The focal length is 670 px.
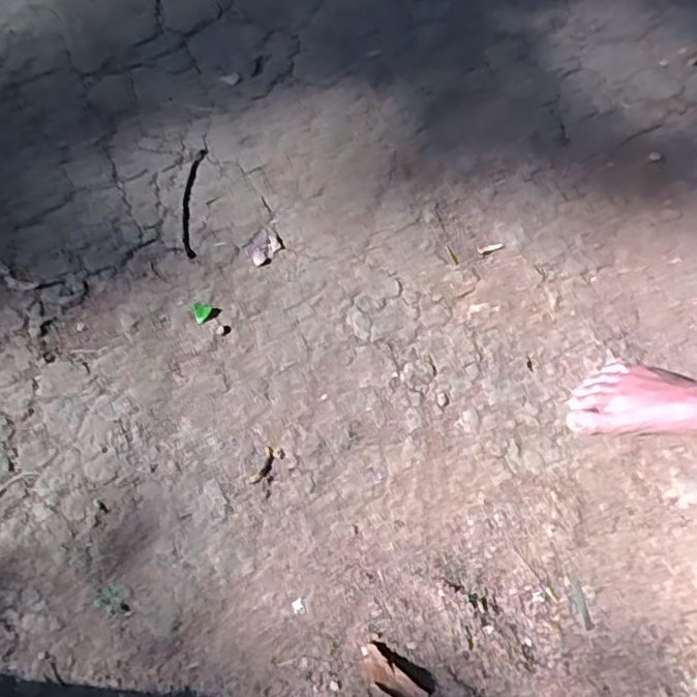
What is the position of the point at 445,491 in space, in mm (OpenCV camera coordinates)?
(111, 164, 764)

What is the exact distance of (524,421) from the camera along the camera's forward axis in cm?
78.5

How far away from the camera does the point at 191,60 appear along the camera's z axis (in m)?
0.975

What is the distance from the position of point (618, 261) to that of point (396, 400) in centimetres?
35.7

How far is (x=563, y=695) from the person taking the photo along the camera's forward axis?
0.679 m

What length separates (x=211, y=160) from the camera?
922 millimetres

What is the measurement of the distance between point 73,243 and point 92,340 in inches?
5.43

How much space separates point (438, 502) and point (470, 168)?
454 mm

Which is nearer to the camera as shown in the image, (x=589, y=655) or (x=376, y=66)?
(x=589, y=655)

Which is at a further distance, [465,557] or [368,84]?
[368,84]

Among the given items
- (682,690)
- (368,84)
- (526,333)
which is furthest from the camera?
(368,84)

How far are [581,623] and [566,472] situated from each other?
0.161m

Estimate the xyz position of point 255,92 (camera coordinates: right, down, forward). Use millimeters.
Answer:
(-133, -369, 960)

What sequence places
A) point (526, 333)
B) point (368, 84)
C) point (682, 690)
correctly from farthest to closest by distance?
point (368, 84)
point (526, 333)
point (682, 690)

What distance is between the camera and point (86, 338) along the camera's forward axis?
847 mm

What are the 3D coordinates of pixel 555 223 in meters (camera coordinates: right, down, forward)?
(0.276, -0.166, 0.887)

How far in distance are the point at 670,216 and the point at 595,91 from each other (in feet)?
0.703

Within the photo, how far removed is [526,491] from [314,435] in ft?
0.830

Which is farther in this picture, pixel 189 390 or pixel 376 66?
pixel 376 66

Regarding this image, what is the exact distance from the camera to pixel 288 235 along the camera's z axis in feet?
2.916

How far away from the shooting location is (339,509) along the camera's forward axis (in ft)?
2.504

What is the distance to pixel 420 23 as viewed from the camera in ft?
3.282

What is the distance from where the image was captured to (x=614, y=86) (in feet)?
3.164
